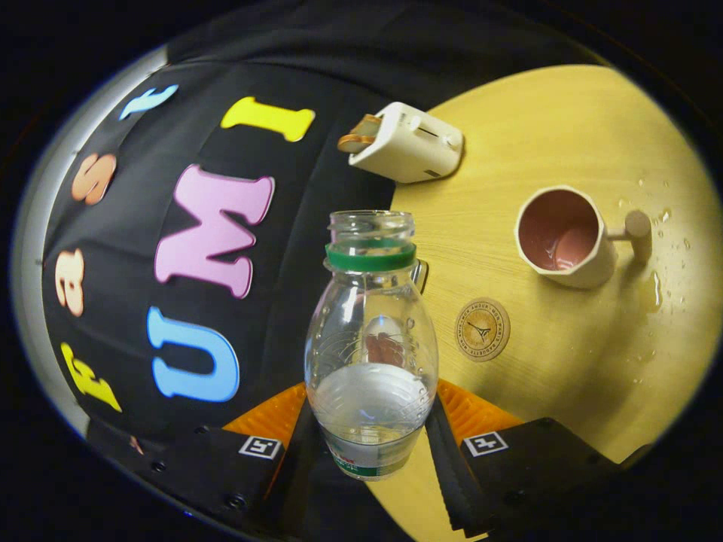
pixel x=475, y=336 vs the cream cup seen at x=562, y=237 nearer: cream cup seen at x=562, y=237
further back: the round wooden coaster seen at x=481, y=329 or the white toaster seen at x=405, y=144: white toaster
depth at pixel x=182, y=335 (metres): 0.527
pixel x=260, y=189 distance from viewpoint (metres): 0.601
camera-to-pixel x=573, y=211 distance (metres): 0.157
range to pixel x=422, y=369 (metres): 0.091
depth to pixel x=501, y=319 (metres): 0.266
